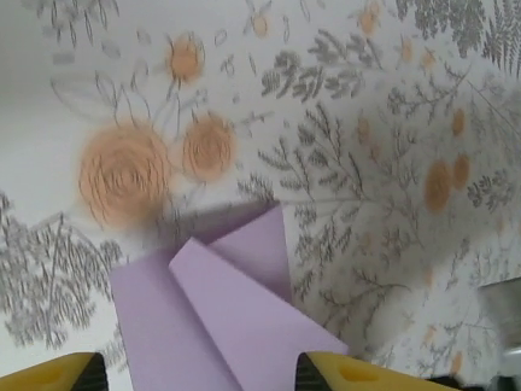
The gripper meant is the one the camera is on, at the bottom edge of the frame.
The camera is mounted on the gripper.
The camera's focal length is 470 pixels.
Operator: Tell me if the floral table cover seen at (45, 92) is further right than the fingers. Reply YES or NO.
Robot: NO
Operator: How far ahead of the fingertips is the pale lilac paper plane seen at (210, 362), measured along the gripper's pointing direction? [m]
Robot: 0.093 m
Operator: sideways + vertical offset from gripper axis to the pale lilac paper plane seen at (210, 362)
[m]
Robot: right: 0.006 m, down: 0.090 m
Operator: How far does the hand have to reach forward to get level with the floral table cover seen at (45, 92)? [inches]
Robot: 3.5 in
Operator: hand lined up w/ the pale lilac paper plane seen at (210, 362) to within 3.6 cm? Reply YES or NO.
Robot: NO
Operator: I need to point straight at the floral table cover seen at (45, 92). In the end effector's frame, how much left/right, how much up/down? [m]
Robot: left: 0.052 m, up: 0.036 m
